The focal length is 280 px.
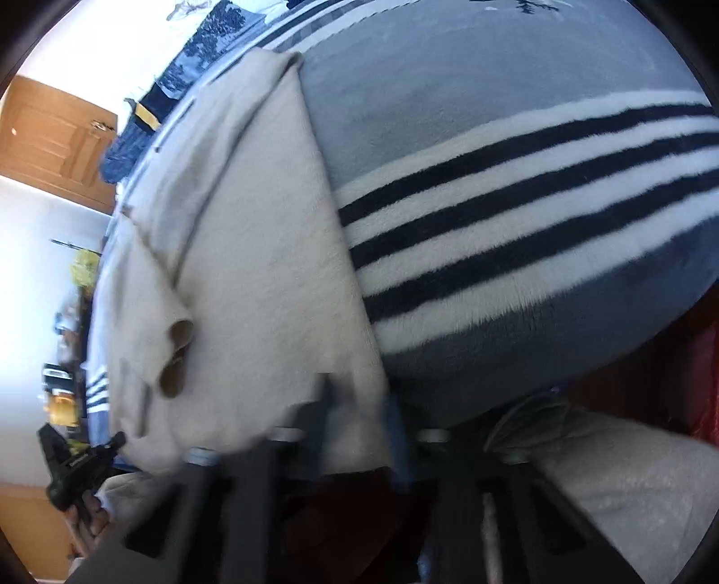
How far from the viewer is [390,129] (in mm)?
127

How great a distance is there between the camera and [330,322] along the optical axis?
0.396ft

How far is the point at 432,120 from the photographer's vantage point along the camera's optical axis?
11.6cm

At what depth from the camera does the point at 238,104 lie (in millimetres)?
206

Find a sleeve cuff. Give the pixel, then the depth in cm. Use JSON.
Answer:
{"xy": [178, 354], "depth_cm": 17.6}

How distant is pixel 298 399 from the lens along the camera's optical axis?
124 mm

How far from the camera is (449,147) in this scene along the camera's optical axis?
0.358 ft

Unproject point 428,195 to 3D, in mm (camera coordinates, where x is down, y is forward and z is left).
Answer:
(-49, 110, -32)

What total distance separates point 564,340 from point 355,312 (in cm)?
8.5

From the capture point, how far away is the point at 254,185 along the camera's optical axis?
0.552 feet

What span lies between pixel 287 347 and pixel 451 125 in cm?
13.9

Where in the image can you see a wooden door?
[59,143]

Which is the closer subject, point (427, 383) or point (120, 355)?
point (427, 383)

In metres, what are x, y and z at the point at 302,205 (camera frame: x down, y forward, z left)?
(-0.056, 0.142, 0.029)

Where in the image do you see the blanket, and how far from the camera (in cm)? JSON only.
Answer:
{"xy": [516, 224], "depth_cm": 9.1}

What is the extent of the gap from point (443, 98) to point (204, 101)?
1.347 feet

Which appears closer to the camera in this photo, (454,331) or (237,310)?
(454,331)

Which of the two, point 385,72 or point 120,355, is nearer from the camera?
point 385,72

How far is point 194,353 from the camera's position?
6.69 inches

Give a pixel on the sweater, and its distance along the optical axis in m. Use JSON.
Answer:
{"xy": [269, 279], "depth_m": 0.144}

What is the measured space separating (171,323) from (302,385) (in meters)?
0.118
